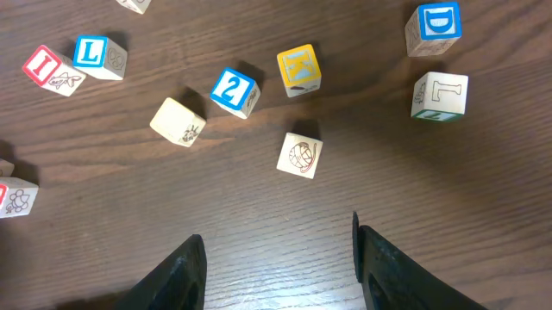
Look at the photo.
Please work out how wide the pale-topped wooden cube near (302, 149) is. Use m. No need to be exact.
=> 0.03
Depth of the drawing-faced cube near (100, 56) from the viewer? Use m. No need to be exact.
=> 0.25
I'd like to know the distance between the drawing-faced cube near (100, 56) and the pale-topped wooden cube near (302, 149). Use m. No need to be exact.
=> 0.20
